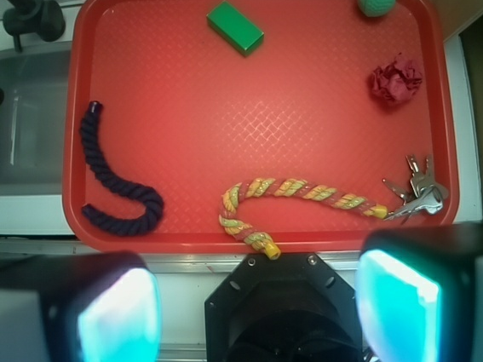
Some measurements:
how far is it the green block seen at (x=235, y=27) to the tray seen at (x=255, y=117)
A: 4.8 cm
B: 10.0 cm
B

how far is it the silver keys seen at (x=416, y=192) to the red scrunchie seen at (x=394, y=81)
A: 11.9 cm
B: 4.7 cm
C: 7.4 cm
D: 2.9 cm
A

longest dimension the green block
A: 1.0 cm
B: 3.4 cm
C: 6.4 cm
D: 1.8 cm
C

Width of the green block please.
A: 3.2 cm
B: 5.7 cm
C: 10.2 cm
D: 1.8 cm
A

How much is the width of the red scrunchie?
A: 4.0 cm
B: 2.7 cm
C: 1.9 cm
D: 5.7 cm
D

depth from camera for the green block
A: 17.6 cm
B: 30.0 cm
B

